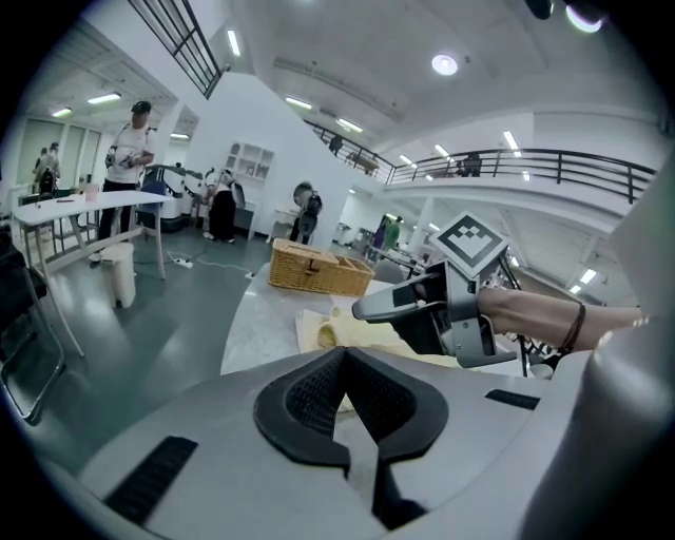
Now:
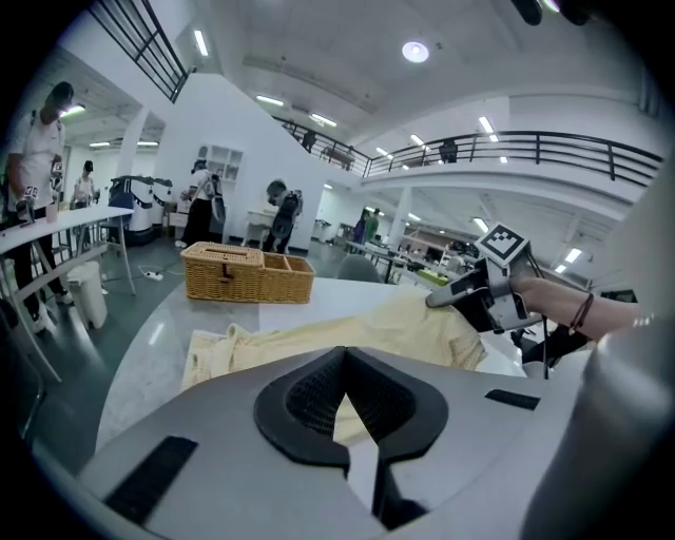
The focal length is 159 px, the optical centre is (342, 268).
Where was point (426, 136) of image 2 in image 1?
[451, 148]
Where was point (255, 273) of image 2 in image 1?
[333, 269]
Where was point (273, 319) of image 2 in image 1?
[345, 307]
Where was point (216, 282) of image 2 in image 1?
[300, 273]
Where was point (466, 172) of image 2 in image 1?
[489, 187]
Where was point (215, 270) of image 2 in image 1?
[302, 264]
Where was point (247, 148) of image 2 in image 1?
[278, 148]
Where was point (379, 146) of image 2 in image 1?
[403, 154]
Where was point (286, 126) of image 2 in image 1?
[315, 129]
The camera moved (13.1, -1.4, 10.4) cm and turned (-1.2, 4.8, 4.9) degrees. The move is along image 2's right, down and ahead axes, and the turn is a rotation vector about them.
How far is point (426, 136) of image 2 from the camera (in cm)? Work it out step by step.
Match in image 1: (451, 148)
Lens distortion: too large to triangulate
Depth by eye ≈ 476.8 cm
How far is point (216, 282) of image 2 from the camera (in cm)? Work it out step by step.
Match in image 1: (300, 273)
Lens distortion: too large to triangulate
Depth by eye ≈ 29.3 cm
